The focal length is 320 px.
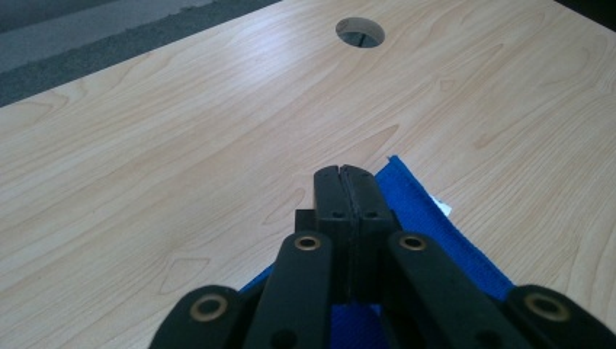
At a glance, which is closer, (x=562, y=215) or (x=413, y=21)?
(x=562, y=215)

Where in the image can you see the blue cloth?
(423, 211)

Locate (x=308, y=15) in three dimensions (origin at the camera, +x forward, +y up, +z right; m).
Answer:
(0.319, 0.162, 0.000)

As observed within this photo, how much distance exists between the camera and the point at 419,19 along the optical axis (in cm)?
33.4

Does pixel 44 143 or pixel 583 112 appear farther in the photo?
pixel 583 112

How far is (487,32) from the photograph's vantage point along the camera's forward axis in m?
0.333

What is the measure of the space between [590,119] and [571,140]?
0.124 ft

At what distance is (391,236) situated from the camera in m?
0.077

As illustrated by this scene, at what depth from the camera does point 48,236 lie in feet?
0.600

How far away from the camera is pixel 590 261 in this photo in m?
0.206

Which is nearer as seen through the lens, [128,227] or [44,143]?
[128,227]

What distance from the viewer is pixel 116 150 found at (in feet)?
0.711

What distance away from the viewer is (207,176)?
0.213 metres

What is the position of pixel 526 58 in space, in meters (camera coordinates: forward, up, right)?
(0.316, 0.117, 0.220)

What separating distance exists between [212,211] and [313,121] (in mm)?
103

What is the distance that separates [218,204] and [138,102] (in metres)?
0.110

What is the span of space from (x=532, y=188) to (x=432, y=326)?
0.234 metres

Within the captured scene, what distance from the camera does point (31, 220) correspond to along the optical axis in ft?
0.613
